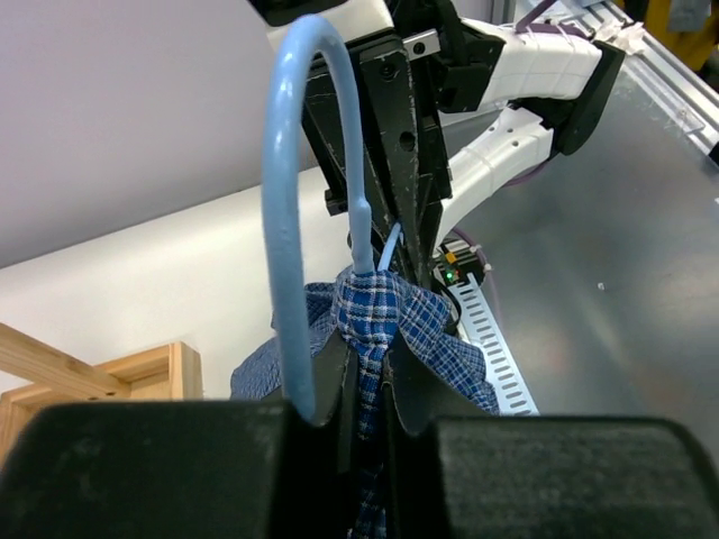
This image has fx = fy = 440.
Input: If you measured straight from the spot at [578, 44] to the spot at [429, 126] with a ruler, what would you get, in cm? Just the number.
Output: 29.4
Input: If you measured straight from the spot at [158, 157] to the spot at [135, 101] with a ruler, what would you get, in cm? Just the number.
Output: 10.1
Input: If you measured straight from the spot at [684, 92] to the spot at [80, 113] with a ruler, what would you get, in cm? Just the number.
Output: 89.7
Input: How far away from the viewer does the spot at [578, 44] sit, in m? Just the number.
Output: 0.429
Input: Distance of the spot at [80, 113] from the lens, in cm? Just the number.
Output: 59.5
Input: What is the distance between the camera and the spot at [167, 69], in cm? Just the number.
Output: 58.0
